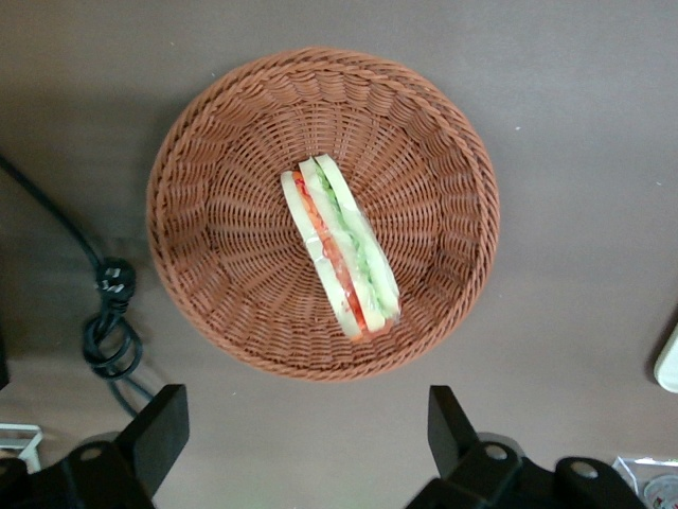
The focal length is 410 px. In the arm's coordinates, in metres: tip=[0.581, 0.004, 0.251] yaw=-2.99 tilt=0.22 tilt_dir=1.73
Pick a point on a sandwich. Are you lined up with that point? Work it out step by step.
Sandwich: at (339, 245)
Spot straight below the gripper: (324, 250)
Error right in the image ≈ 0.012 m
Error up in the image ≈ 0.003 m
Image right, in the arm's axes = (cos(yaw), sin(yaw)) = (cos(-2.99), sin(-2.99)) = (-0.989, -0.151)
Image up, in the arm's axes = (-sin(yaw), cos(yaw)) = (0.151, -0.989)
Move = error right × image right + error up × image up = 0.012 × (-0.989, -0.151) + 0.003 × (0.151, -0.989) = (-0.011, -0.005) m
Goal = tip + move = (0.581, 0.004) + (-0.011, -0.005) = (0.570, -0.001) m
Length of the move = √((-0.011)² + (-0.005)²) = 0.012 m
Lined up (within 0.02 m)? 0.012 < 0.02, so yes
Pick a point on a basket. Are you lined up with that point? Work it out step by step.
Basket: at (221, 243)
Spot straight below the gripper: (324, 250)
Error right in the image ≈ -0.100 m
Error up in the image ≈ -0.022 m
Image right, in the arm's axes = (cos(yaw), sin(yaw)) = (cos(-2.99), sin(-2.99)) = (-0.989, -0.151)
Image up, in the arm's axes = (-sin(yaw), cos(yaw)) = (0.151, -0.989)
Move = error right × image right + error up × image up = -0.100 × (-0.989, -0.151) + (-0.022) × (0.151, -0.989) = (0.096, 0.037) m
Goal = tip + move = (0.581, 0.004) + (0.096, 0.037) = (0.677, 0.041) m
Length of the move = √(0.096² + 0.037²) = 0.103 m
Lined up (within 0.02 m)? 0.103 ≥ 0.02, so no
